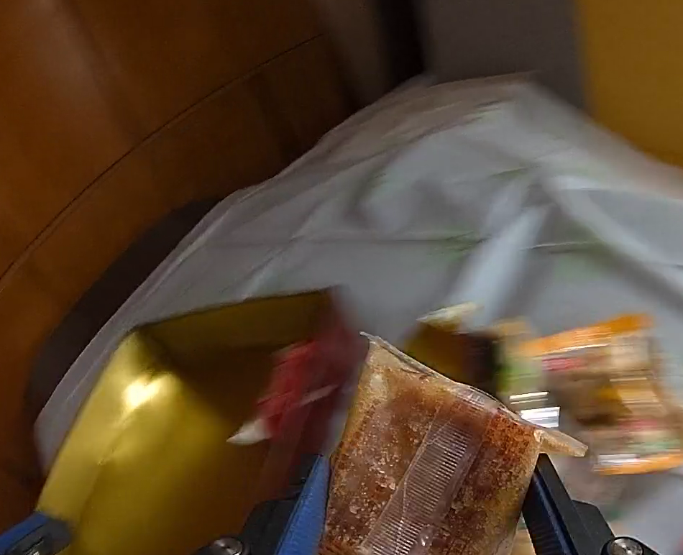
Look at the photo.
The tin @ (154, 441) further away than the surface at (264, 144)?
No.
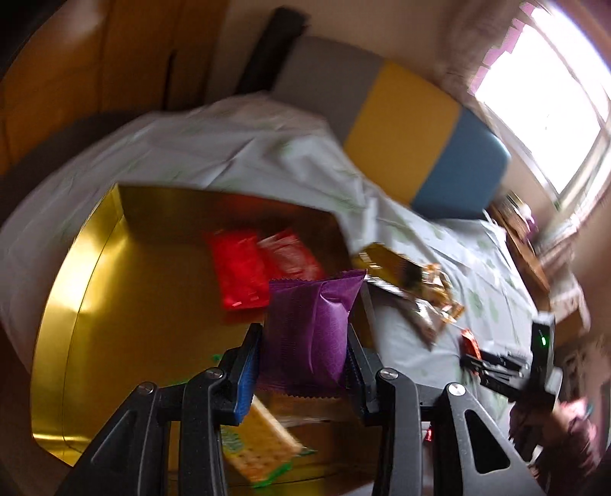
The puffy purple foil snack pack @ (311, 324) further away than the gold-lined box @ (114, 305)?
No.
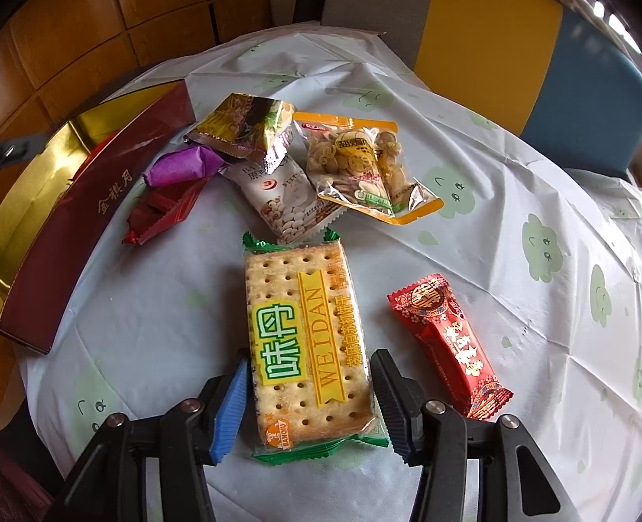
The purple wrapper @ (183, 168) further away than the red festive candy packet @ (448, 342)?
Yes.
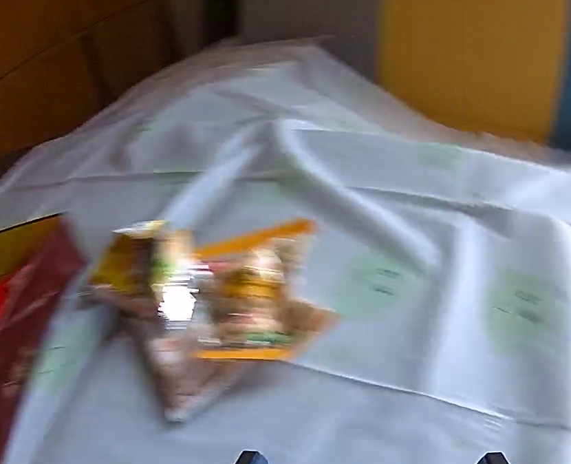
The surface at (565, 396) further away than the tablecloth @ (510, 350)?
No.
